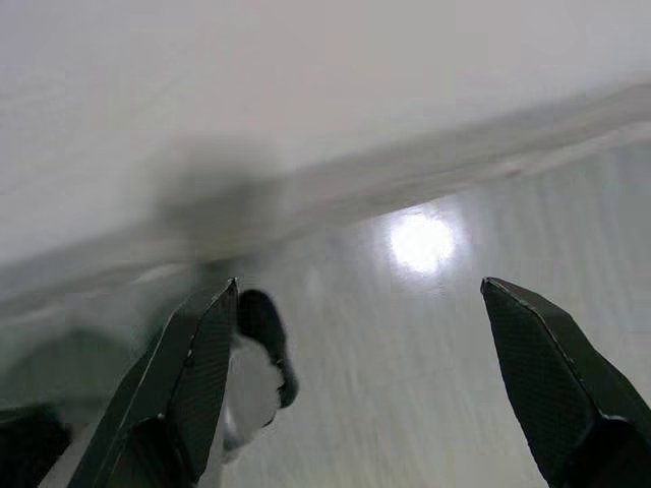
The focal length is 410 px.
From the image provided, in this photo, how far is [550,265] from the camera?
0.633 metres

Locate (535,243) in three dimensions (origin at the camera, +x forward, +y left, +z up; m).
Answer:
(0.633, -0.324, -0.010)

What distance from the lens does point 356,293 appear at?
0.639 metres

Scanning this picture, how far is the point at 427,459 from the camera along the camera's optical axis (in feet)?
2.108

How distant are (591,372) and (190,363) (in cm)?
7.1

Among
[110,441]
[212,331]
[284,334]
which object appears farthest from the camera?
[284,334]

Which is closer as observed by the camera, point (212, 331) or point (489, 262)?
point (212, 331)

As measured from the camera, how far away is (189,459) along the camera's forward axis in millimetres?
74

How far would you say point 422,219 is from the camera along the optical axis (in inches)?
24.72

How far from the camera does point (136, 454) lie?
0.064 meters

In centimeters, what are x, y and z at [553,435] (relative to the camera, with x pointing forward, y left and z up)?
(7.7, -4.3, -3.7)

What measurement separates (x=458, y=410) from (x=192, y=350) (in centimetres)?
65.4

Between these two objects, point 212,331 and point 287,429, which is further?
point 287,429

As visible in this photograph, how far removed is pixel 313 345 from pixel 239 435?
35.1 cm

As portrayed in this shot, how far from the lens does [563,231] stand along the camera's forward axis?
0.634 meters

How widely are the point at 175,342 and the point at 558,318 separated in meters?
0.077

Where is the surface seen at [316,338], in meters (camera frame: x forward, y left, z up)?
(0.639, 0.015, -0.157)

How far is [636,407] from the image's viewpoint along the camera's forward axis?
0.217 feet

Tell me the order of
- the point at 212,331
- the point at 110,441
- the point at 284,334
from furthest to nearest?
the point at 284,334
the point at 212,331
the point at 110,441

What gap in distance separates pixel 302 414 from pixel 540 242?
457 mm

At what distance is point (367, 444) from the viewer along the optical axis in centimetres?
64.3

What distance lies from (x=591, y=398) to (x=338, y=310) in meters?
0.580

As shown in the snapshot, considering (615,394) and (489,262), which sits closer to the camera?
(615,394)
